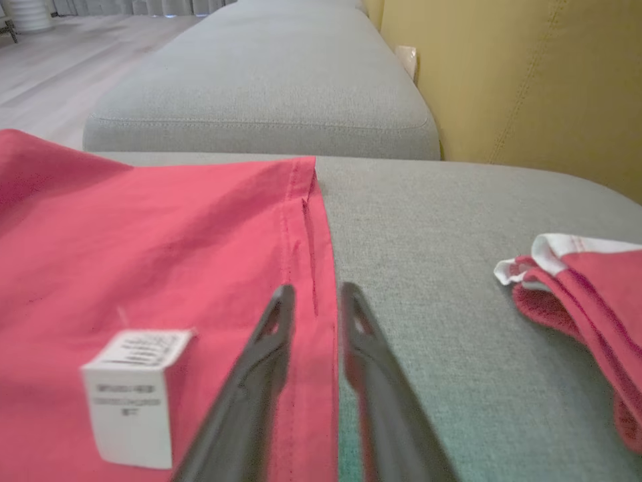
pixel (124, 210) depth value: 205 mm
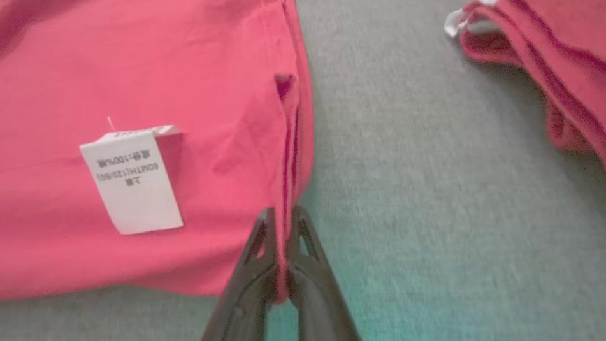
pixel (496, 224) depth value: 133 mm
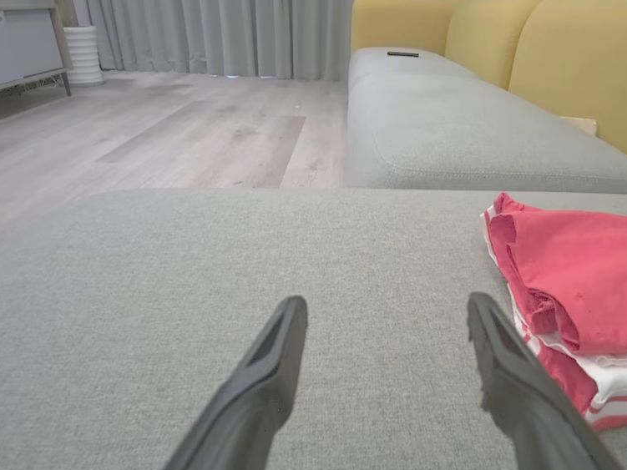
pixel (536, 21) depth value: 1354 mm
